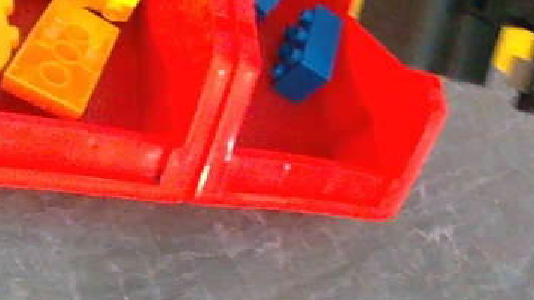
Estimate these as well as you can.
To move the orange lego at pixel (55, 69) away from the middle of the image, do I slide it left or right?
left
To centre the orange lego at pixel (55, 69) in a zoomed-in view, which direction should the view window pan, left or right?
left
